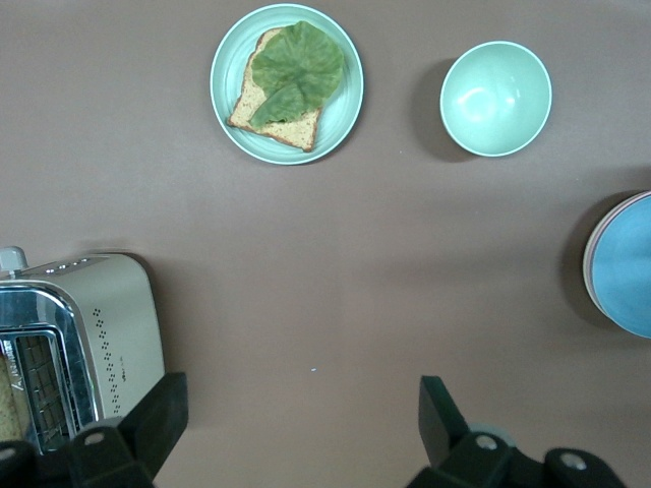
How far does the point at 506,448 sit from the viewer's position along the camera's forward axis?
0.10m

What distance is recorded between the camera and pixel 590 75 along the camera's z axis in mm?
521

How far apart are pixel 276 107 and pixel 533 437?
0.62 metres

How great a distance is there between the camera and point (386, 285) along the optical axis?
575 mm

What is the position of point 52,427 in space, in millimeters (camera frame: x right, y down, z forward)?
(-320, 208, 453)

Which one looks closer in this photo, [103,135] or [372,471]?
[103,135]

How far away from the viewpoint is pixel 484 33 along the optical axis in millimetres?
516

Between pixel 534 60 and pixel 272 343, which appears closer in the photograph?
pixel 534 60

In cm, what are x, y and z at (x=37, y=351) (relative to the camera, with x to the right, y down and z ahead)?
(-32.2, 11.4, 43.2)

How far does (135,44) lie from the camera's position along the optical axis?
1.727 feet

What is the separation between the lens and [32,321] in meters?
0.41

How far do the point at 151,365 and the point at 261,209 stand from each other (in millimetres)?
266

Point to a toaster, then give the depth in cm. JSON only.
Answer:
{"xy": [92, 336], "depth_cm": 42.7}

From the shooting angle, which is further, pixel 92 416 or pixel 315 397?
pixel 315 397

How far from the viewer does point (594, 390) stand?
597 mm

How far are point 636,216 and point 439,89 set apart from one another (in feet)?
1.05

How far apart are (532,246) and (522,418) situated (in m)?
0.27

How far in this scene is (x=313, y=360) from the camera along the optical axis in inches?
23.50
